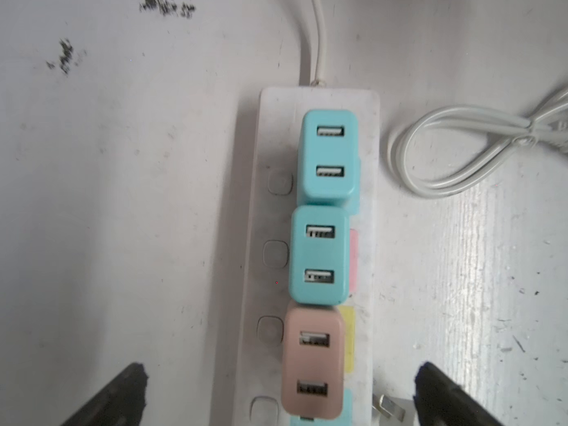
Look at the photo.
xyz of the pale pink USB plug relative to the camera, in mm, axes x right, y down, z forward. (14, 58, 116)
